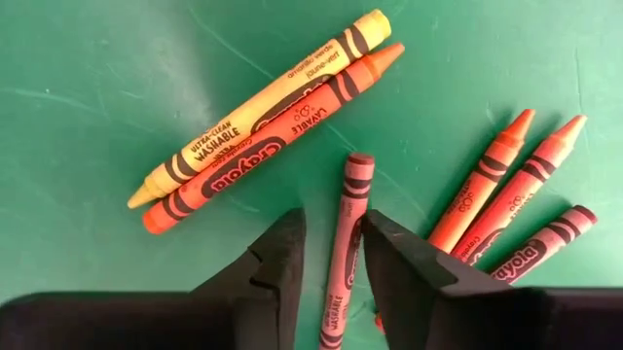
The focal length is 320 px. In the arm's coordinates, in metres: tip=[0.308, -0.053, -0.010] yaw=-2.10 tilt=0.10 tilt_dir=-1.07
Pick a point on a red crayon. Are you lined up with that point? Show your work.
Red crayon: at (343, 247)
Where the gripper would land: (340, 225)
Offset right in the image ≈ 0.000 m
Offset up in the image ≈ -0.006 m
Image right, in the arm's axes = (cos(yaw), sin(yaw)) = (cos(-2.10), sin(-2.10)) = (-0.505, -0.863)
Image up, in the arm's axes = (-sin(yaw), cos(yaw)) = (0.863, -0.505)
Move = offset right * image right + offset up * image up = 0.000 * (-0.505, -0.863) + (-0.006) * (0.863, -0.505) = (-0.005, 0.003) m
New position = tip + move = (0.308, -0.053) + (-0.005, 0.003) = (0.303, -0.050) m
Distance to move = sqrt((-0.005)^2 + 0.003^2) = 0.006 m
Lined up (within 0.02 m)? 0.006 < 0.02, so yes
